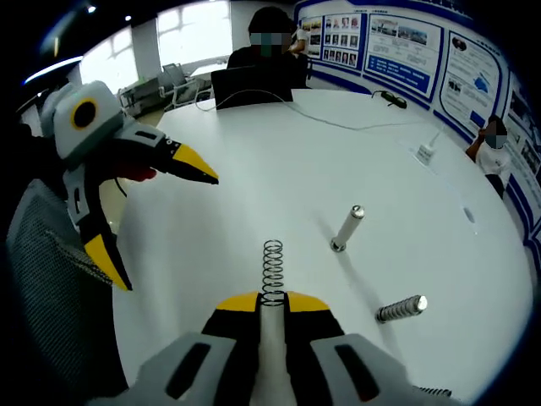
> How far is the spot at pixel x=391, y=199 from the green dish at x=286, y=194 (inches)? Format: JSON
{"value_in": null}
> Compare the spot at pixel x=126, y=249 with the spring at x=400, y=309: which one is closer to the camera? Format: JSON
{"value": "spring at x=400, y=309"}
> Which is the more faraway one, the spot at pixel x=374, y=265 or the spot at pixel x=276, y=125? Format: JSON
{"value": "spot at pixel x=276, y=125"}
